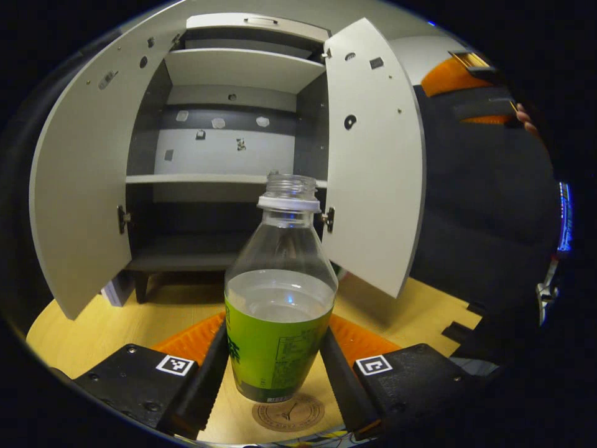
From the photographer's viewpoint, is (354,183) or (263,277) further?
(354,183)

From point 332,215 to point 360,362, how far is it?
1.281ft

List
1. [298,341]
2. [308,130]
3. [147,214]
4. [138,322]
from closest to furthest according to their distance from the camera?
[298,341] < [138,322] < [147,214] < [308,130]

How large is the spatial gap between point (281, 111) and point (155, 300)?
810 mm

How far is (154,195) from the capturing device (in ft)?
1.580

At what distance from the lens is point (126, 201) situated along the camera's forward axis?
0.283 meters

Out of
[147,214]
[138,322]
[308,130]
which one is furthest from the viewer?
[308,130]

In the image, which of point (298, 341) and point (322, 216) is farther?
point (322, 216)

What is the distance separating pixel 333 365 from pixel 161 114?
762mm

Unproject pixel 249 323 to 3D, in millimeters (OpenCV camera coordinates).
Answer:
(-22, 55, 82)

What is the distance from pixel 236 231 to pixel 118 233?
1.267 feet

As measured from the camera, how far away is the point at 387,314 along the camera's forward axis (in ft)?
1.294

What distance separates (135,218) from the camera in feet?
1.124

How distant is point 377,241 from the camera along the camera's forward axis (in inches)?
12.40

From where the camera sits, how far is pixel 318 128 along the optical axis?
0.514 metres

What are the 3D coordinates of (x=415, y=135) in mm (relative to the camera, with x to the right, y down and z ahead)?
(175, -145, 228)

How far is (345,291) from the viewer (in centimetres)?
50.9

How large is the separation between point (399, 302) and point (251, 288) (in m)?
0.503

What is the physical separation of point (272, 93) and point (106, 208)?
0.717 m

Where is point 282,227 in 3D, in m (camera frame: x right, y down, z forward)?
(-0.008, 0.002, 0.098)

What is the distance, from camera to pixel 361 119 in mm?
329

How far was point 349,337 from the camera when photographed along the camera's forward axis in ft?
0.326

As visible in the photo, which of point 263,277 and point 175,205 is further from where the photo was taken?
point 175,205
